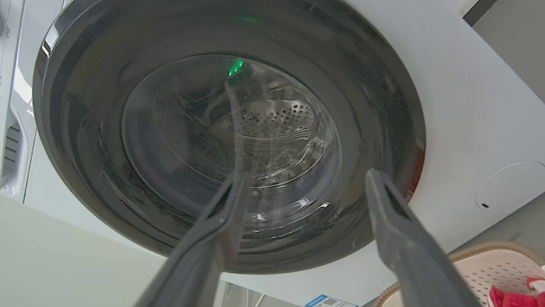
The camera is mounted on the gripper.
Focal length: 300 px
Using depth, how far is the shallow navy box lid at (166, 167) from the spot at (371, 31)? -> No shallow navy box lid in this image.
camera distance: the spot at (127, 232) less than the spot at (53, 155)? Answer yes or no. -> No.
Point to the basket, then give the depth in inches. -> (480, 269), 15.9 in
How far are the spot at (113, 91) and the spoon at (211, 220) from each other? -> Can't see any spoon.
